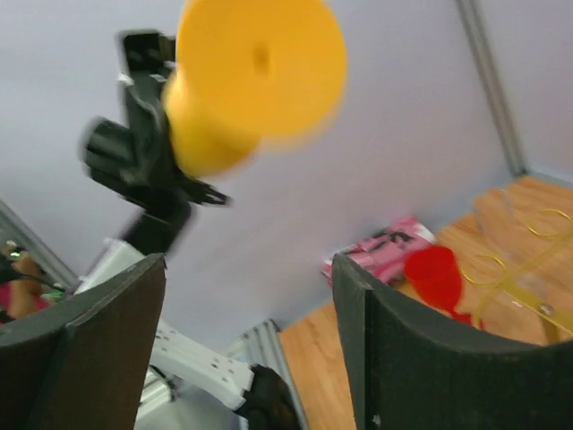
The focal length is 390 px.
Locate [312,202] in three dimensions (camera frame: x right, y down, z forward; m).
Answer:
(0.059, -0.030, 0.896)

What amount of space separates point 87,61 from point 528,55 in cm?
84.2

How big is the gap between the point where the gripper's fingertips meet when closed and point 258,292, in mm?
819

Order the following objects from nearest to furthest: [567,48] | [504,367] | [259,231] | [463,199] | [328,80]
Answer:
[504,367]
[328,80]
[567,48]
[259,231]
[463,199]

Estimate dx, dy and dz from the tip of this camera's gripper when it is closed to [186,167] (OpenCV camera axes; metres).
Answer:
(-0.063, -0.055, 0.146)

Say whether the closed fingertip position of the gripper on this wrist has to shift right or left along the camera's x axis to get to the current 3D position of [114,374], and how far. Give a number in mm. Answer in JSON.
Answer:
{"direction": "left", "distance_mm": 29}

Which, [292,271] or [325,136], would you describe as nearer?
[325,136]

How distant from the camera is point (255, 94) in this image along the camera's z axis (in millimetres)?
162

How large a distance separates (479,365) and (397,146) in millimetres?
893

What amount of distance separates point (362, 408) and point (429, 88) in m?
0.879

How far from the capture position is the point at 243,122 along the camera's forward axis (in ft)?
0.532

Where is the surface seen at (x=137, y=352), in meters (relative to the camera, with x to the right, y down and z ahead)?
(-0.045, 0.041, 0.113)

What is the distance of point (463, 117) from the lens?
2.984 feet

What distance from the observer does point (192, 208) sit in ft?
1.458

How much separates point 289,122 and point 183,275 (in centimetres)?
77.8

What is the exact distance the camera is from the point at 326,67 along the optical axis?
0.169 meters

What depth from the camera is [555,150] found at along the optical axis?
855 millimetres

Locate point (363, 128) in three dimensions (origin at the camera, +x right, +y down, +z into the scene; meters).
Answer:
(0.170, -0.191, 0.861)

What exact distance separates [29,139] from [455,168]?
36.80 inches

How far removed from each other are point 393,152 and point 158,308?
0.835 meters

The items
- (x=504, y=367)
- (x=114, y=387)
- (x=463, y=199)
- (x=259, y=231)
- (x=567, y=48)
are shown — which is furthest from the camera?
(x=463, y=199)

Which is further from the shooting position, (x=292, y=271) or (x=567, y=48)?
(x=292, y=271)

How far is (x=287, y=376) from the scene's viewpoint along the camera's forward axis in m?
0.808

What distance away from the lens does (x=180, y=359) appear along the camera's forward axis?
1.910 ft

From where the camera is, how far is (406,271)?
0.653 m

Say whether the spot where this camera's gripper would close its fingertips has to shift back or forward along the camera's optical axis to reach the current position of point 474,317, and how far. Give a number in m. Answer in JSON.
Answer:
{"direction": "forward", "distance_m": 0.552}

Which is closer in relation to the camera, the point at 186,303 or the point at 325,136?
the point at 325,136
